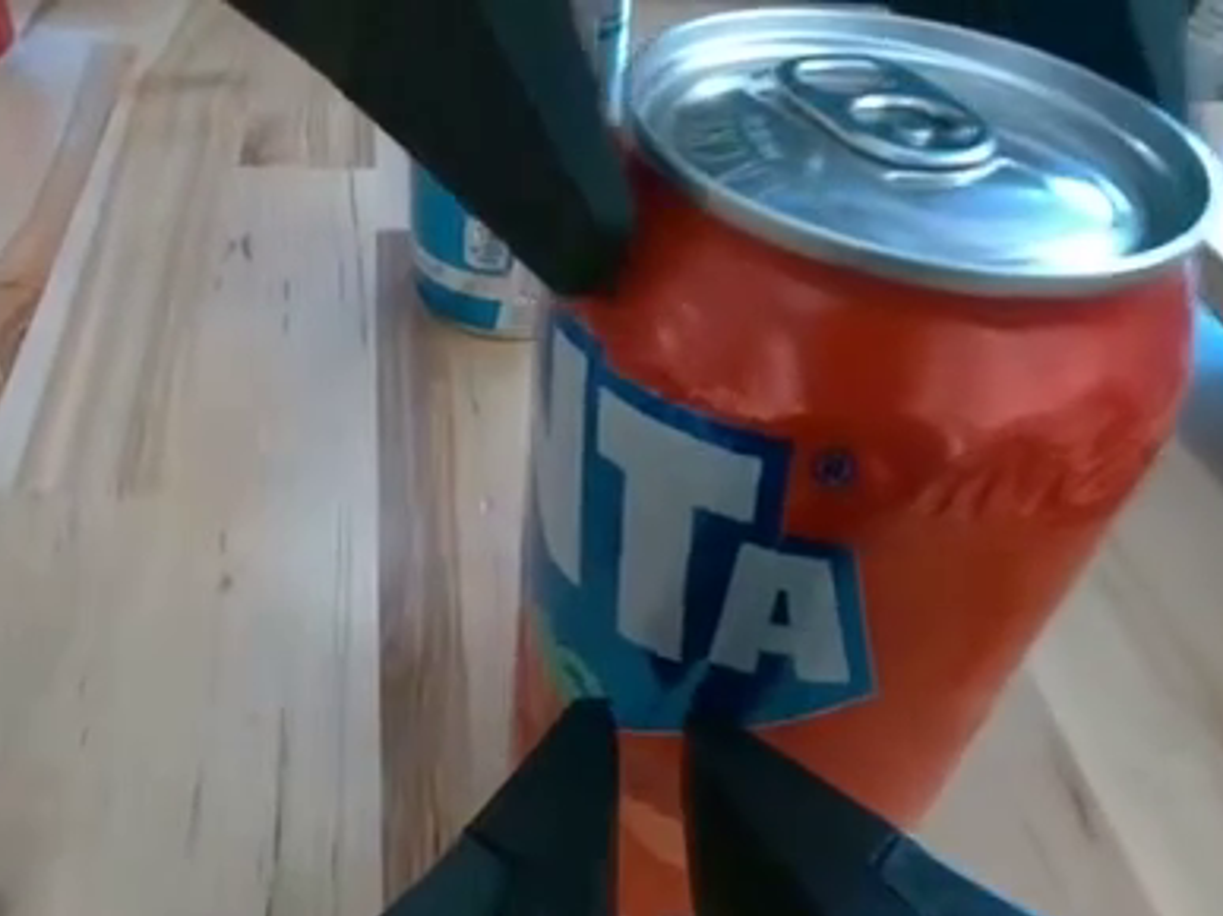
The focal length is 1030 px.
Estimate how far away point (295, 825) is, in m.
0.173
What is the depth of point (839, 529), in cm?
8.8
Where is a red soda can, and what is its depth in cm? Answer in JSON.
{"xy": [861, 393], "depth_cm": 8.2}
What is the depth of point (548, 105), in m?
0.083
